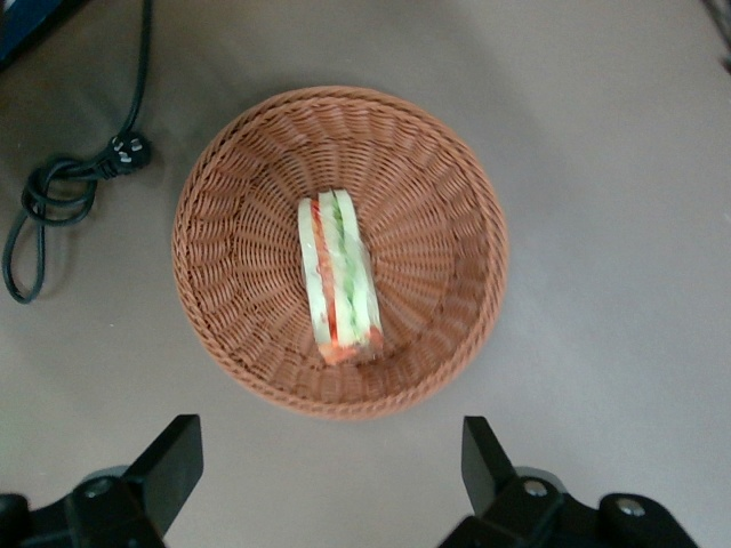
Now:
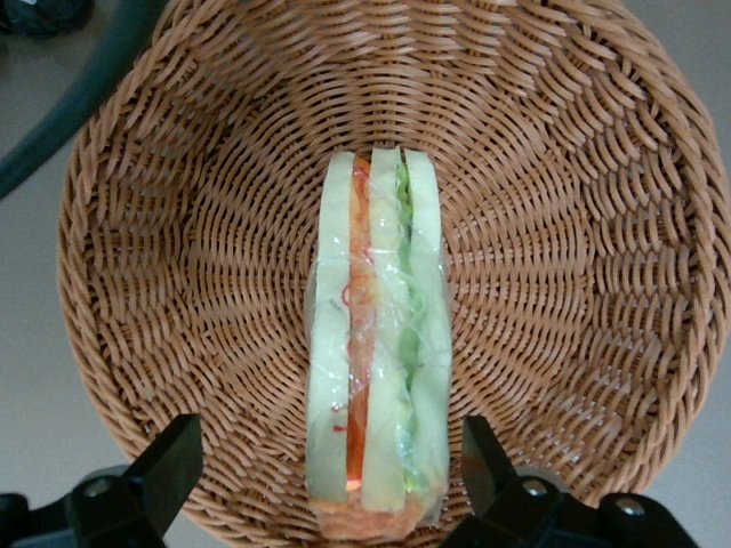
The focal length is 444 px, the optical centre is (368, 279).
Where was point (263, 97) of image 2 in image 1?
[256, 177]
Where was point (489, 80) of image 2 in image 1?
[372, 142]
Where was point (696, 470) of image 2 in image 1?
[540, 322]
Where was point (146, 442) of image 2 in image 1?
[241, 368]
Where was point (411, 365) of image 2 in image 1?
[351, 292]
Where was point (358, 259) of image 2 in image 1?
[320, 252]
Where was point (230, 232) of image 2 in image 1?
[256, 252]
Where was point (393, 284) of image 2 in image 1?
[338, 260]
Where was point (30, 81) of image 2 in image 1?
[129, 196]
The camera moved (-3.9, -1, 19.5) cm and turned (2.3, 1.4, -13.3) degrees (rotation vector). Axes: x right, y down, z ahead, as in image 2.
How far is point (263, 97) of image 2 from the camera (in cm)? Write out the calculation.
In image 1: (256, 177)
Lens distortion: small
With the camera's turn undone = (256, 177) rotated by (-2.3, -1.4, 13.3) degrees = (270, 171)
Disparity in y = 171 - 97 = 74 px
Pixels from centre = 171 - 279 = -108 px
Depth = (focal length * move down - pixels from centre * move ahead) / disparity = (444 * (-1) - (-108) * 19.5) / 74 = (-444 - (-2106)) / 74 = 1662 / 74 = 22.5 cm
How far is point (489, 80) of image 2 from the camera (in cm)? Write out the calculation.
In image 1: (372, 142)
Lens distortion: small
With the camera's turn undone = (372, 142) rotated by (-2.3, -1.4, 13.3) degrees = (390, 165)
Disparity in x = 390 - 489 = -99 px
Pixels from centre = 390 - 368 = 22 px
Depth = (focal length * move right - pixels from centre * move ahead) / disparity = (444 * (-3.9) - 22 * 19.5) / (-99) = (-1731.6 - 429) / (-99) = -2160.6 / (-99) = 21.8 cm
